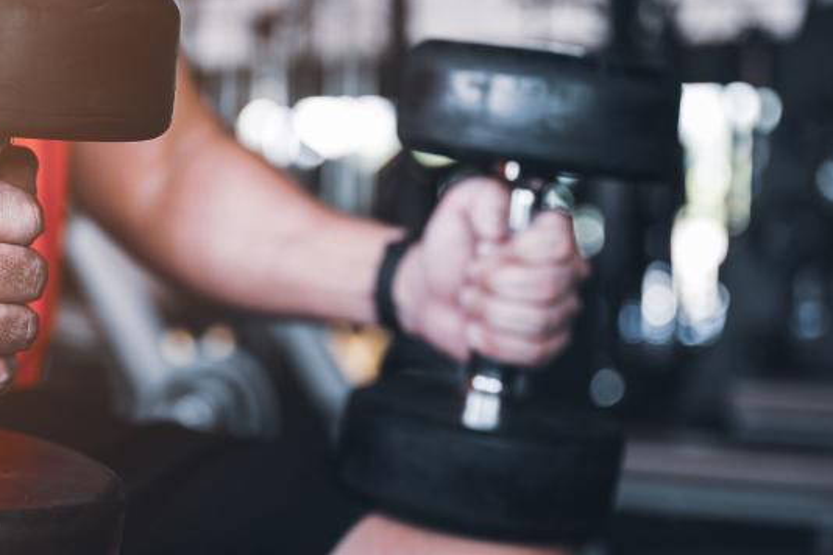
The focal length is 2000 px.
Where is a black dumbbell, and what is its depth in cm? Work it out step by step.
Pixel: (489, 406)
Edges: (470, 532), (549, 55)
Size in the image = √((549 − 470)² + (532 − 55)²) = 483 px
Physical size ≈ 24.4 cm
Distance from the camera = focal length × physical size / size in the image = 2000 × 24.4 / 483 = 101.0 cm
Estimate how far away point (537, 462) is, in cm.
99.9
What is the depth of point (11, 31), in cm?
72.6
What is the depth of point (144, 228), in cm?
122.6
